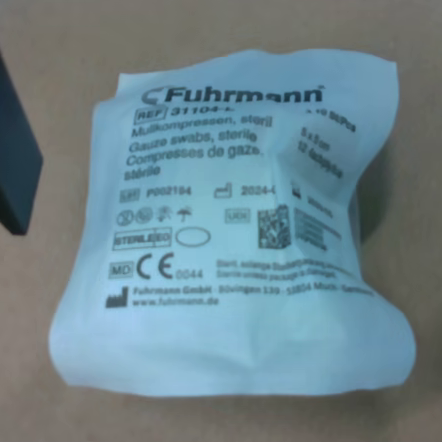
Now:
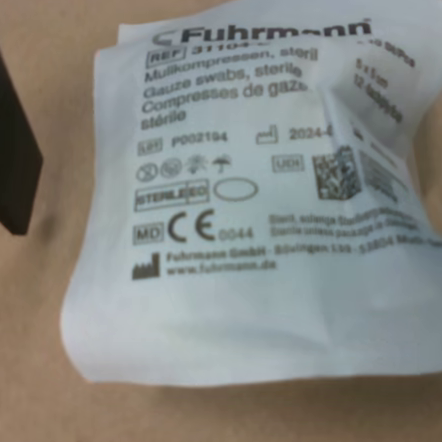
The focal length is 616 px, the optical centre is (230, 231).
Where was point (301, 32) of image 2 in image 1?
[265, 96]
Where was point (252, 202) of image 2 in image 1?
[205, 248]
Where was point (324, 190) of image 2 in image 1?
[264, 240]
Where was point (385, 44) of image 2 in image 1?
[330, 113]
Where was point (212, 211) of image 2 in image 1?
[172, 254]
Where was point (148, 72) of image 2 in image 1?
[135, 128]
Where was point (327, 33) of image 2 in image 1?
[286, 98]
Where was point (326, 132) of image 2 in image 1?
[271, 190]
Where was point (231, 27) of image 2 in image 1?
[208, 89]
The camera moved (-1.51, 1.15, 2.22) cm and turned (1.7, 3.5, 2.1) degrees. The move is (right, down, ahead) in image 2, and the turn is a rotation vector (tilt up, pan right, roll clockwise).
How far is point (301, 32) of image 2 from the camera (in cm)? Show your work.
Match in image 1: (265, 96)
Lens distortion: small
With the camera's turn undone = (265, 96) rotated by (-1.7, -3.5, -2.1) degrees = (223, 115)
Disparity in y = 115 - 32 = 83 px
Pixels from centre = 115 - 231 = -116 px
Depth = (focal length * move down - pixels from centre * move ahead) / disparity = (616 * 1.15 - (-116) * 2.22) / 83 = (708.4 - (-257.52)) / 83 = 965.92 / 83 = 11.6 cm
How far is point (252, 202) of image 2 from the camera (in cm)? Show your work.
Match in image 1: (205, 248)
Lens distortion: small
With the camera's turn undone = (205, 248) rotated by (-1.7, -3.5, -2.1) degrees = (168, 268)
Disparity in x = 168 - 252 = -84 px
Pixels from centre = 168 - 230 = -62 px
Depth = (focal length * move right - pixels from centre * move ahead) / disparity = (616 * (-1.51) - (-62) * 2.22) / (-84) = (-930.16 - (-137.64)) / (-84) = -792.52 / (-84) = 9.4 cm
